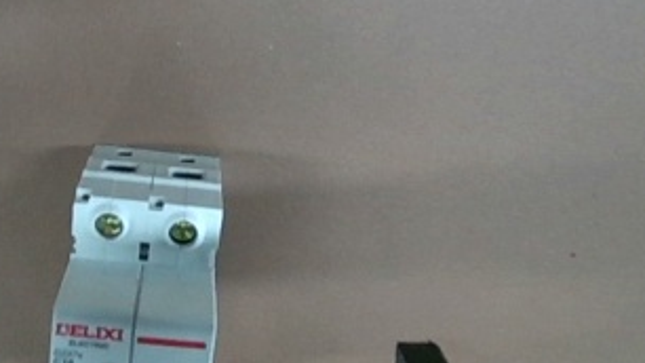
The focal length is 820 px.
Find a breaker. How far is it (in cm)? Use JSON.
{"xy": [135, 307], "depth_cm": 18.4}
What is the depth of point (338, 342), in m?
0.252
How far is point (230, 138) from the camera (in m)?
0.236
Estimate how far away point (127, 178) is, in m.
0.208
